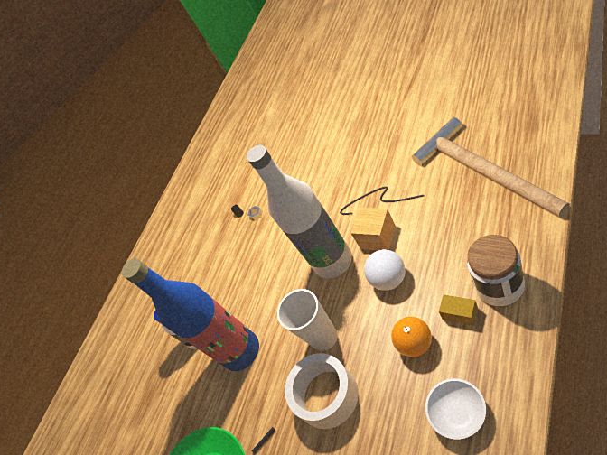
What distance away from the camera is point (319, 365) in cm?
81.8

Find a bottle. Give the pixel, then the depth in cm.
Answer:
(196, 317), 77.2 cm

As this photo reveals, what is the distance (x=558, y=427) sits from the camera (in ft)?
4.408

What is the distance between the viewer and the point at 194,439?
848 millimetres

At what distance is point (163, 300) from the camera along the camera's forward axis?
2.447 ft

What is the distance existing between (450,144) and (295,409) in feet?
1.765

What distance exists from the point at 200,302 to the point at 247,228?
332mm

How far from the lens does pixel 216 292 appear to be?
3.366 feet

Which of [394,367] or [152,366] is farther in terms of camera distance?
[152,366]

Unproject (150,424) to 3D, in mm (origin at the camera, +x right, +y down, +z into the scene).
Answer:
(-267, 344, 920)

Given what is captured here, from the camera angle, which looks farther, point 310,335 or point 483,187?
point 483,187

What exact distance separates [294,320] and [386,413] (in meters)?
0.198

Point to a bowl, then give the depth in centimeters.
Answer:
[455, 408], 72.9 centimeters

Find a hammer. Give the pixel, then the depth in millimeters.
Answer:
(487, 168), 903 millimeters

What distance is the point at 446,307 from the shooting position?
0.789 metres

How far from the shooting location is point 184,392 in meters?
0.929

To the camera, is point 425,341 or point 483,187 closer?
point 425,341

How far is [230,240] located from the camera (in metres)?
1.089

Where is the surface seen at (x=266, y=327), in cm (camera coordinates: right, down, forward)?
(-6.5, 17.7, 93.5)

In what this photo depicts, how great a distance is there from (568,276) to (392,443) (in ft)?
3.443
